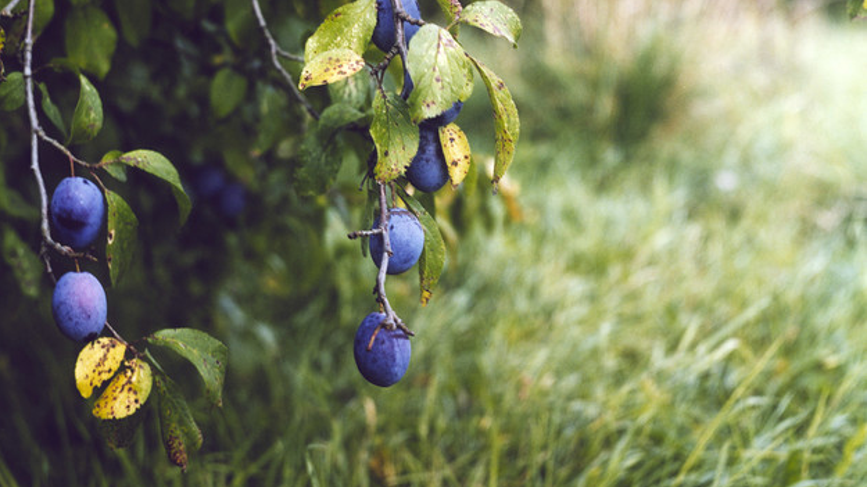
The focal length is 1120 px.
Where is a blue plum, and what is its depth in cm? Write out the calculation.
Position in the image: (380, 351)
Edge pixels: (371, 314), (390, 383)
Span in pixels = sqrt((390 - 371)^2 + (383 - 314)^2) = 72 px
Actual span: about 3.4 cm
Depth = focal length * actual span / span in pixels = 1120 * 3.4 / 72 = 52.9 cm
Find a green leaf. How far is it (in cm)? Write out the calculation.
Position in the image: (501, 120)
Edge pixels: (483, 64), (502, 176)
Span in pixels = sqrt((502 - 483)^2 + (176 - 64)^2) = 114 px
Actual span: about 5.3 cm
Depth = focal length * actual span / span in pixels = 1120 * 5.3 / 114 = 52.1 cm
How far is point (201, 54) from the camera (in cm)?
85.4
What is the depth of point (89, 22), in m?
0.687
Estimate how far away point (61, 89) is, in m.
0.770
